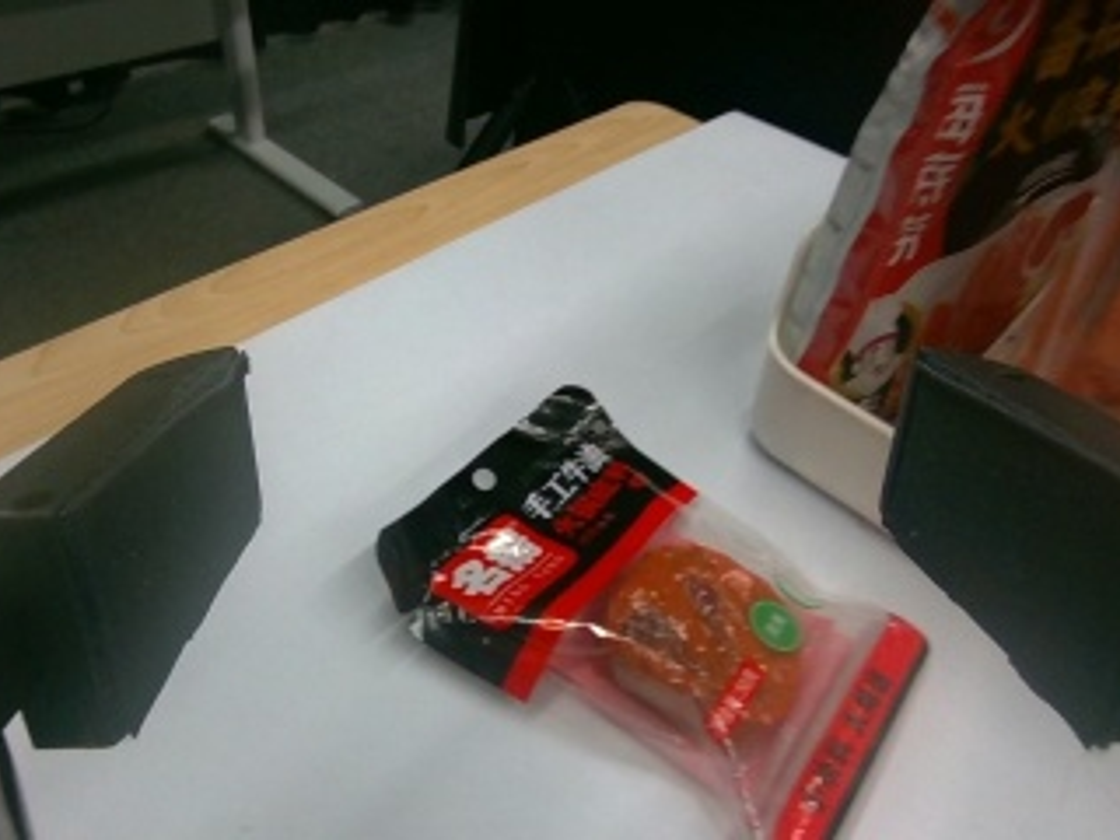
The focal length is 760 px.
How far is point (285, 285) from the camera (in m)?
0.380
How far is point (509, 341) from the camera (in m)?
0.343
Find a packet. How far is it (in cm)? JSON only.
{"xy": [568, 572], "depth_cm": 24.1}
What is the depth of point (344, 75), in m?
2.075
